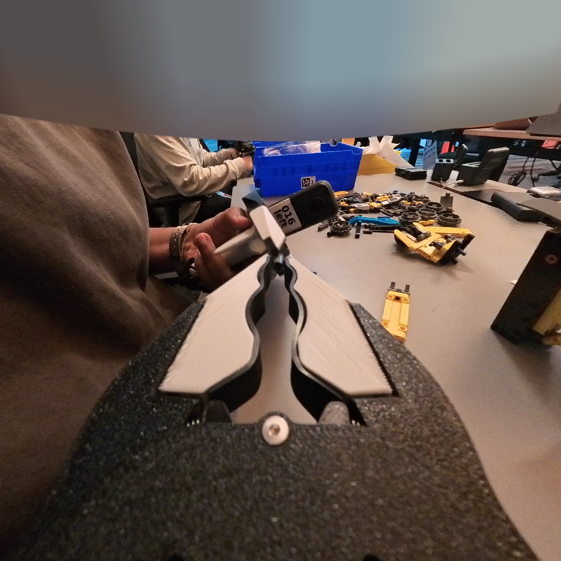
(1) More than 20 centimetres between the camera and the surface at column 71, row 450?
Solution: no
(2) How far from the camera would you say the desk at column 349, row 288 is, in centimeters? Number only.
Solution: 30.4
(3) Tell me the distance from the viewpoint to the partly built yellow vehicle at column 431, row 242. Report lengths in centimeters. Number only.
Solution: 33.6
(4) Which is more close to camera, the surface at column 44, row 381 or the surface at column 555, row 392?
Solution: surface at column 44, row 381
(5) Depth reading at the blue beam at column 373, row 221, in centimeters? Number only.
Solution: 45.4
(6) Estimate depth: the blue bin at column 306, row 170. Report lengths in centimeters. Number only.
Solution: 62.7
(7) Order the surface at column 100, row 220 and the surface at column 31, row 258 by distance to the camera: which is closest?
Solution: surface at column 31, row 258
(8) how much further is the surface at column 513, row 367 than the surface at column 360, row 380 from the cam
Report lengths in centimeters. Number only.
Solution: 13.6
